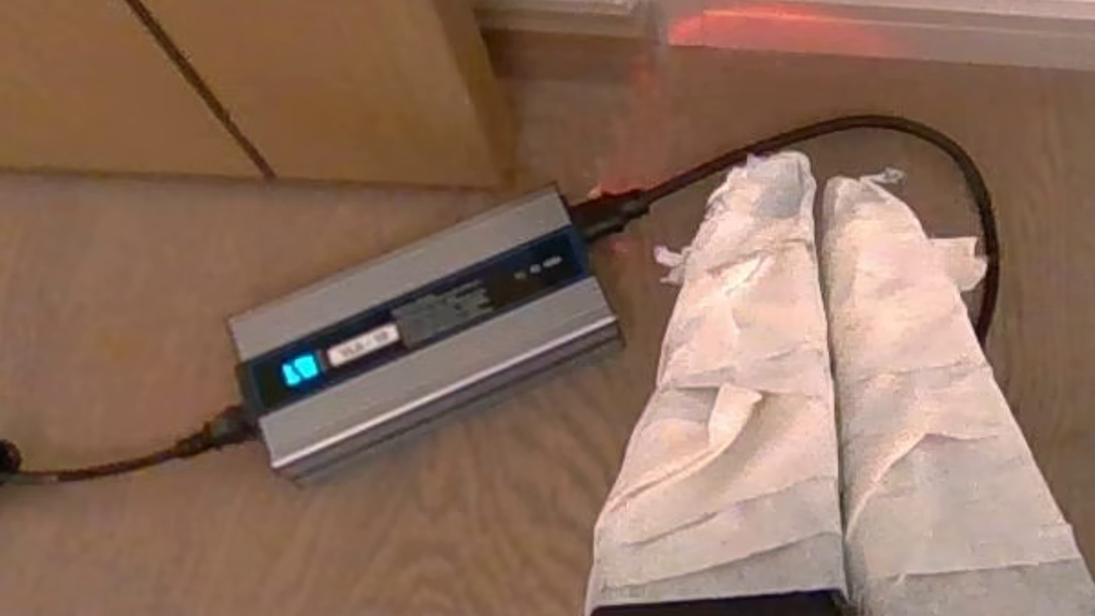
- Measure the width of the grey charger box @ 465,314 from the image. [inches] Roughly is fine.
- 4 inches
